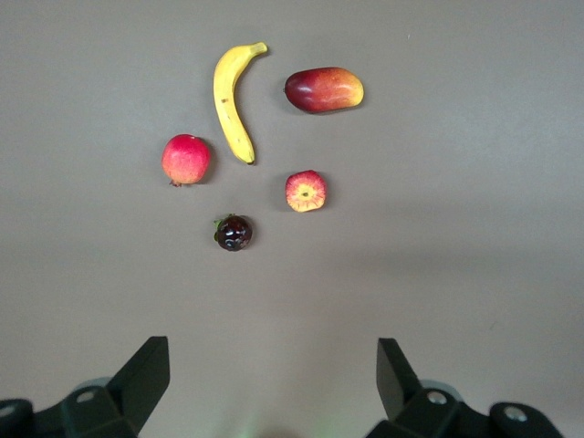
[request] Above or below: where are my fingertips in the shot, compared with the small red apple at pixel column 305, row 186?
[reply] Below.
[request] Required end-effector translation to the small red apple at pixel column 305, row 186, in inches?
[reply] 1.0 inches right, then 3.3 inches up, then 15.6 inches forward.
